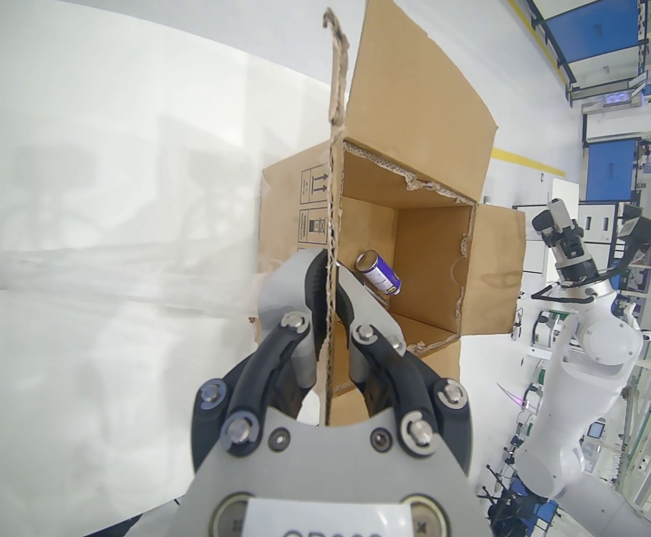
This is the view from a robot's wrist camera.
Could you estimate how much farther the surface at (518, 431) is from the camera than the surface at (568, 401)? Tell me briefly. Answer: About 4071 mm.
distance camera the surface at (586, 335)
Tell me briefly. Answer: Maybe 360 mm.
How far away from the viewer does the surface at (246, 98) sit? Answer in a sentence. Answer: I'd estimate 305 mm.
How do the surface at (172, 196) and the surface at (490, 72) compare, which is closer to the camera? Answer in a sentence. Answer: The nearer one is the surface at (172, 196).
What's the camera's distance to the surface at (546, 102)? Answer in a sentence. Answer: It's roughly 2930 mm from the lens.
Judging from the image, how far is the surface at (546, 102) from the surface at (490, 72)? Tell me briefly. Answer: Just about 1880 mm.
